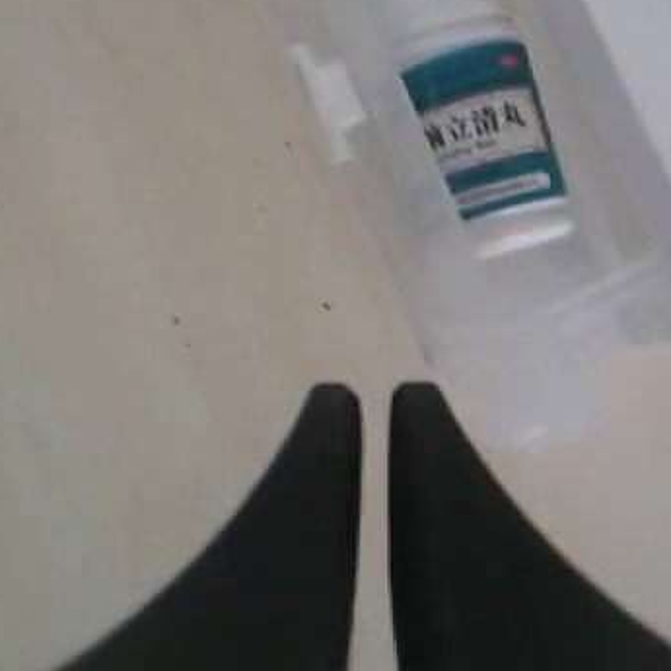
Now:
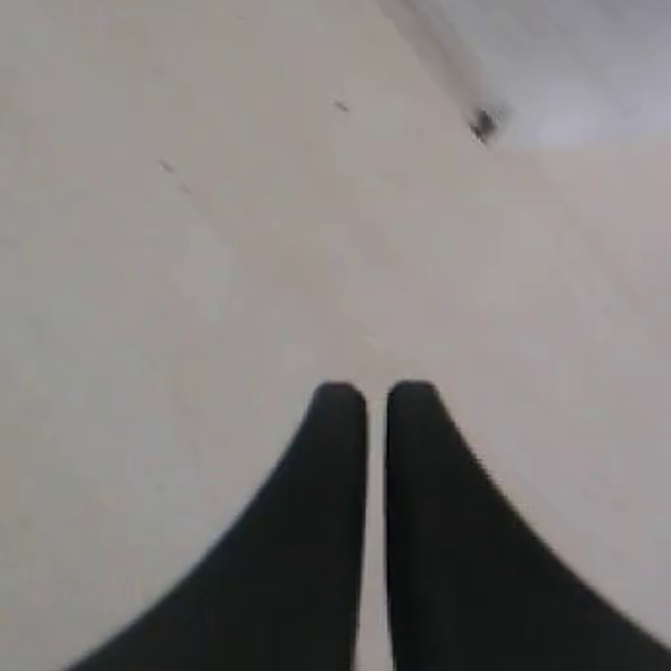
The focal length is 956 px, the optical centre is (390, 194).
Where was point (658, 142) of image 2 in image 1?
[566, 401]
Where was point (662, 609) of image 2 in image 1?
out of view
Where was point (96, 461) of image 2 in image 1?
[34, 560]
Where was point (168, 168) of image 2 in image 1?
[173, 320]
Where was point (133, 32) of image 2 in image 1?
[179, 207]
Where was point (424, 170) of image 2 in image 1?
[378, 375]
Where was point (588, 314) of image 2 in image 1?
hidden
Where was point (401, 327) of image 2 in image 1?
hidden
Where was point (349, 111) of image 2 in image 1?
[330, 312]
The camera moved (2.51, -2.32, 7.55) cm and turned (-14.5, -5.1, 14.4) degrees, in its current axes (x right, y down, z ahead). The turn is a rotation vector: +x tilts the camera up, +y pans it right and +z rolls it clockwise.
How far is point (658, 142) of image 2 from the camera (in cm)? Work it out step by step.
Same point in image 1: (566, 401)
Lens distortion: small
Without the rotation = (566, 401) rotated by (14.5, 5.1, -14.4) degrees = (668, 99)
Disparity in y = 99 − 142 = -43 px
Pixels from centre = 99 − 194 = -95 px
Depth = (focal length × move down − pixels from centre × move ahead) ÷ disparity = (956 × (-2.32) − (-95) × 7.55) ÷ (-43) = (-2217.92 − (-717.25)) ÷ (-43) = -1500.67 ÷ (-43) = 34.9 cm
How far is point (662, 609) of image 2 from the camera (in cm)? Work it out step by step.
Same point in image 1: out of view, so can't triangulate
Depth by eye ≈ 34.4 cm
